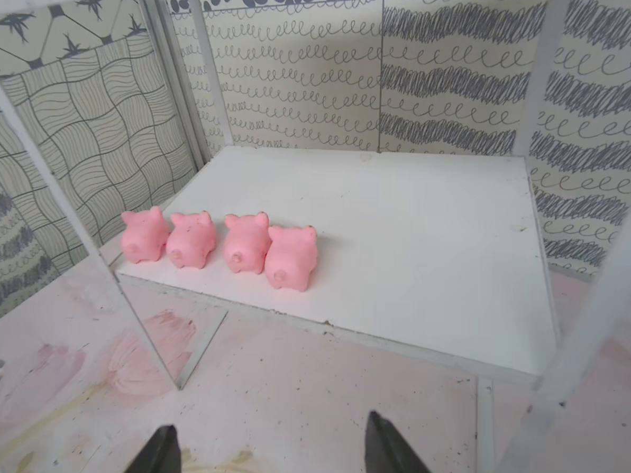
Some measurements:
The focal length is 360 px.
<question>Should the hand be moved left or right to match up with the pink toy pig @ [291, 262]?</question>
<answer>Right, judging by the image.</answer>
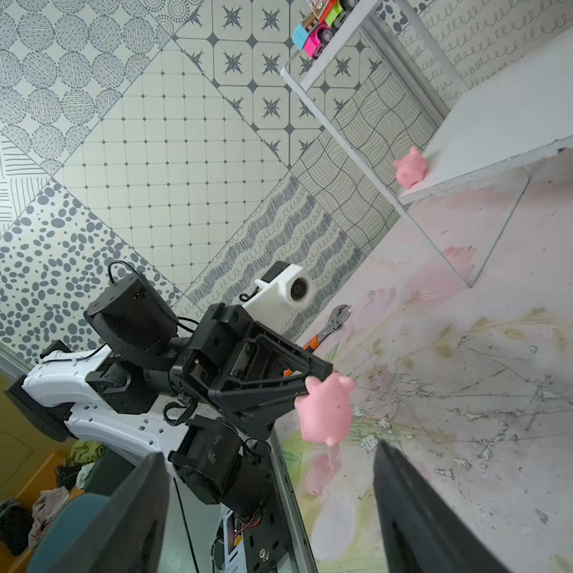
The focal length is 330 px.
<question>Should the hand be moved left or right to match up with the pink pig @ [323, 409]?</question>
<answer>Right, judging by the image.</answer>
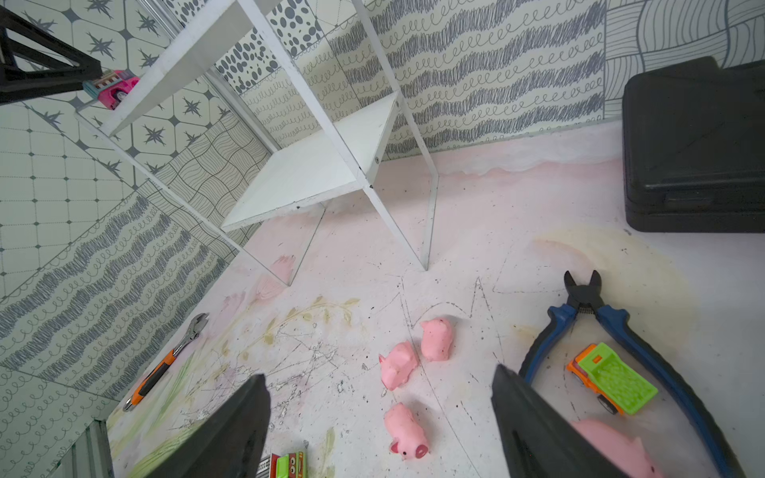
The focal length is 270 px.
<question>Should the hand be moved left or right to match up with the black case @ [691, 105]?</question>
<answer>Right, judging by the image.</answer>
